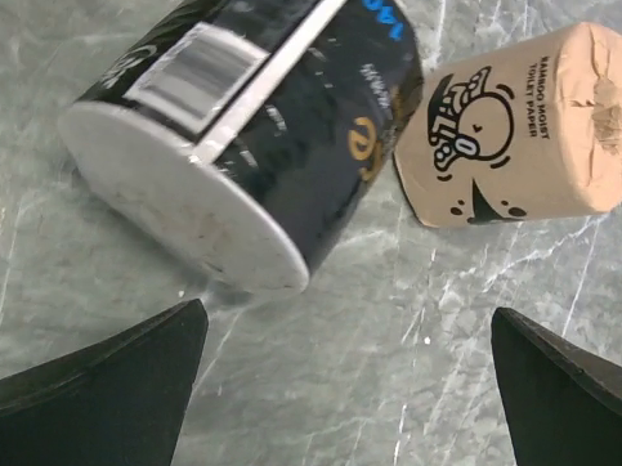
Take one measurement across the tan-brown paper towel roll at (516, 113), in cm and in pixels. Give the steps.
True span ≈ 9.0 cm
Edges: (510, 47), (526, 217)
Span in pixels = √((526 - 510)² + (217 - 47)²) = 171 px
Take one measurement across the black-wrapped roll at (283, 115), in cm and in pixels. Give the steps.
True span ≈ 8.6 cm
Edges: (159, 25), (372, 180)
Span in pixels = √((372 - 159)² + (180 - 25)²) = 263 px
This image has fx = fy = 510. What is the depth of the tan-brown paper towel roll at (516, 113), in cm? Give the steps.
Distance = focal length · true span / span in pixels = 510 · 9.0 / 171 = 26.8 cm
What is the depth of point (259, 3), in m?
0.158
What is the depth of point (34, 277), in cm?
19.4
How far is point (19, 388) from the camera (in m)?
0.084
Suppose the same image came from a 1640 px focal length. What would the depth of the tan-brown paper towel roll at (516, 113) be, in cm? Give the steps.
Distance = focal length · true span / span in pixels = 1640 · 9.0 / 171 = 86.3 cm
